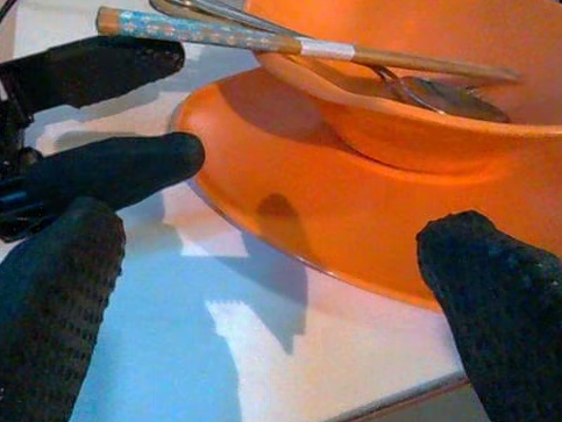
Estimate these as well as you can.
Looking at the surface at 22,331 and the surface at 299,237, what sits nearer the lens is the surface at 22,331.
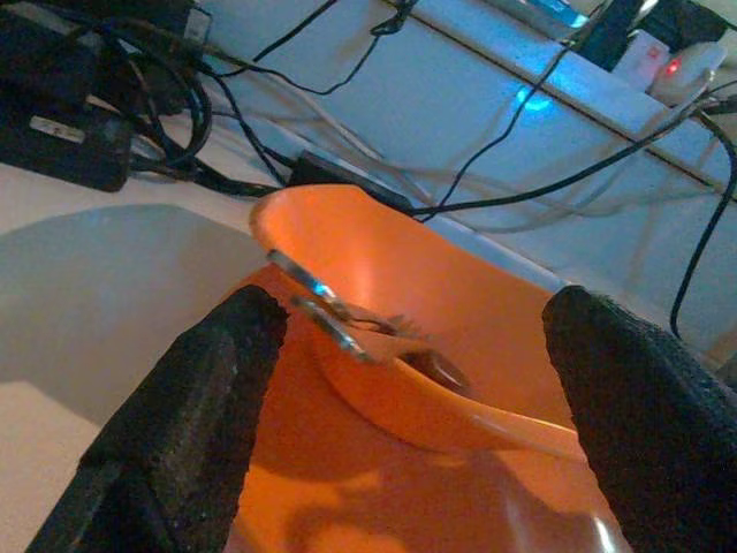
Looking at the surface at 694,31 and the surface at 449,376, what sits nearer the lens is the surface at 449,376.
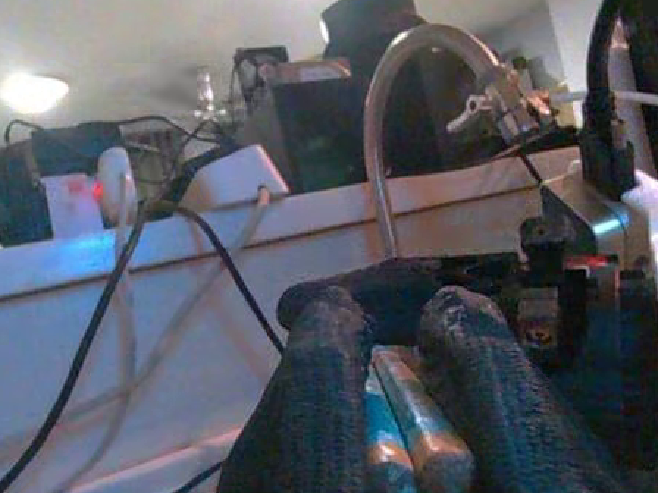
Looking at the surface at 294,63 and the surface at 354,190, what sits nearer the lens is the surface at 354,190.
